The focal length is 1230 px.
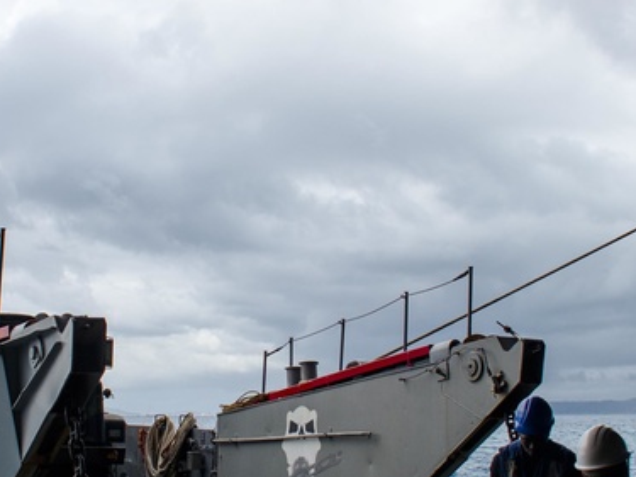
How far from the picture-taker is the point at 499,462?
6247 millimetres

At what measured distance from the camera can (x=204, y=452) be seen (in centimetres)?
1787

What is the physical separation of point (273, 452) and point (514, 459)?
766cm

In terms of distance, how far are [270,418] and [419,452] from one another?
9.18ft

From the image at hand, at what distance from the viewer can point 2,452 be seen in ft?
31.1

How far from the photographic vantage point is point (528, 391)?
10.4 m

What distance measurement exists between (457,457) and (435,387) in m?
0.66

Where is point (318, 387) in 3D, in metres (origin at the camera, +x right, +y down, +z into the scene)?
(0.00, 1.57, 12.85)

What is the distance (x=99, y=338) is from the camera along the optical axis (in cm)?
894

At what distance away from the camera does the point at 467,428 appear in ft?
35.4

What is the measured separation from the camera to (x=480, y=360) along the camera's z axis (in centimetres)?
1062

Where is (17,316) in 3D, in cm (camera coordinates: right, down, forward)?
(-293, 76, 1176)

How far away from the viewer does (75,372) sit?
348 inches

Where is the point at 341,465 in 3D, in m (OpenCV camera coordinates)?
(0.24, 2.33, 12.48)

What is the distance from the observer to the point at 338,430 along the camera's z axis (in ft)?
41.2

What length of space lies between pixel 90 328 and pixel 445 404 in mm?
3661
